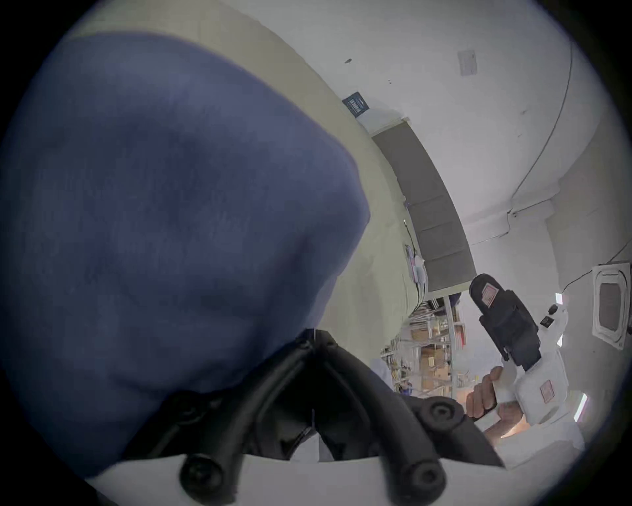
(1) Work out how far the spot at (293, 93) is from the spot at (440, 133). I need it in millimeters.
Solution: approx 1664 millimeters
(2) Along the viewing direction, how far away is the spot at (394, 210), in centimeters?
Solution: 67.0 centimeters, roughly.
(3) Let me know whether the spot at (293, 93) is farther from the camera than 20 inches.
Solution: nope
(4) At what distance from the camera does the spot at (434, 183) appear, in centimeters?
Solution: Maybe 89.2 centimeters.
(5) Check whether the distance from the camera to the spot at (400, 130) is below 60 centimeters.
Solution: nope
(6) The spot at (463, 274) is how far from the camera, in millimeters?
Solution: Estimated at 773 millimeters.
